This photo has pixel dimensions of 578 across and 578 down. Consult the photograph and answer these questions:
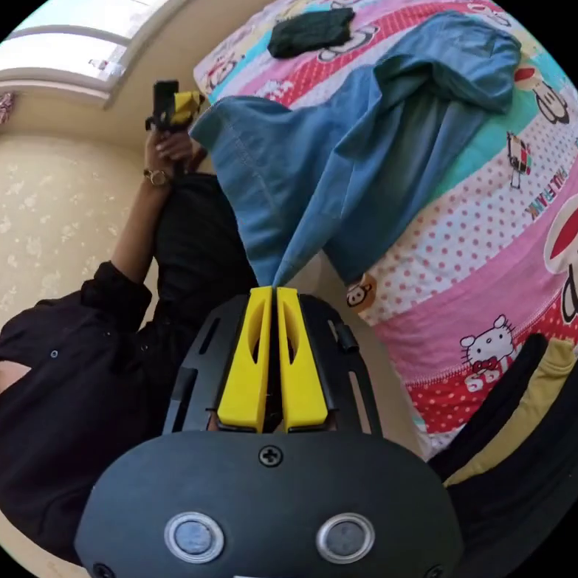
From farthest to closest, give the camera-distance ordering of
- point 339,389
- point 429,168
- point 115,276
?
point 115,276 → point 429,168 → point 339,389

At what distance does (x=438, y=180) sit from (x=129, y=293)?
551 mm

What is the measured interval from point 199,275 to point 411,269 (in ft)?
1.07

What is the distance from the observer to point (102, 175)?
0.69m

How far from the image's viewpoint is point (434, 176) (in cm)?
21.6

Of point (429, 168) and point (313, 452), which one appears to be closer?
point (313, 452)

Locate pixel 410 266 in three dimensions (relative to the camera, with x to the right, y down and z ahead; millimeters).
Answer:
(160, -30, 247)

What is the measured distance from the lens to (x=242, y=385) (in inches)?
2.59

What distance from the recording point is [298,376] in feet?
0.23

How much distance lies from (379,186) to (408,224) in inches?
2.50

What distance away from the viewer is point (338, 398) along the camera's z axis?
0.06 m

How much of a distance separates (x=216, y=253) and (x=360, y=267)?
0.799 feet

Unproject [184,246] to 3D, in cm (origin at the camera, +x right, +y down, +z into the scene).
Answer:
(-18.9, -7.8, 34.0)

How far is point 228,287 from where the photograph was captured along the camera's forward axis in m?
0.34

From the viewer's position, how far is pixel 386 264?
0.868ft

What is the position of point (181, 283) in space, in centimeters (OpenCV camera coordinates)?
(-18.8, -1.2, 32.8)

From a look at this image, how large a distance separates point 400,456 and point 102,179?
1.32 meters

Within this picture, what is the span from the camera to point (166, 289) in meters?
0.33

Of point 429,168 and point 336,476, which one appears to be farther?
point 429,168

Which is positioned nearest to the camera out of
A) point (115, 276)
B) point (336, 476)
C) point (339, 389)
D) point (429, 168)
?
point (336, 476)

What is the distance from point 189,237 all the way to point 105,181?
93.3 centimetres

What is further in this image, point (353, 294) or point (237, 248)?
point (237, 248)

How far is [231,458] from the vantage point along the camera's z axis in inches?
1.59
